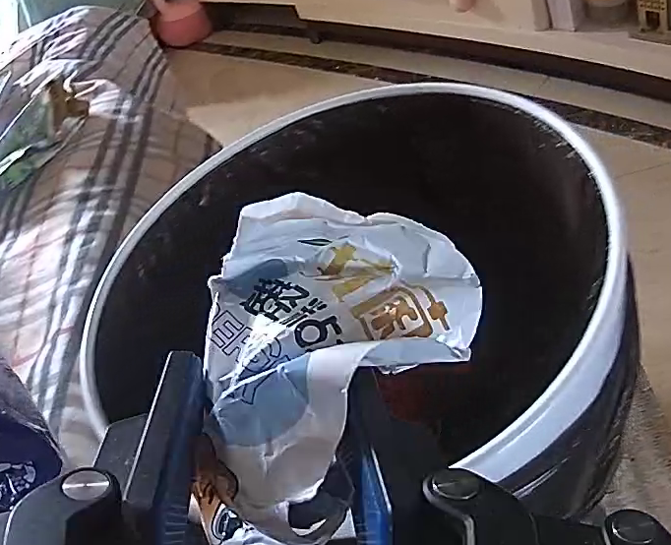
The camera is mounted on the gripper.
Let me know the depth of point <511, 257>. ~271 millimeters
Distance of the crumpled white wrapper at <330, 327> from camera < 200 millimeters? yes
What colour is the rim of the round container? The rim is white.
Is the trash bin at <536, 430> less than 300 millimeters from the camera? yes
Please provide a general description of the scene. A gripper holds a crumpled piece of printed packaging over an open, round bin. Plaid fabric lies on the left side, and a tiled floor is visible behind the bin. Pale furniture with several items on it stands in the background.
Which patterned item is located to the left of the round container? The plaid fabric.
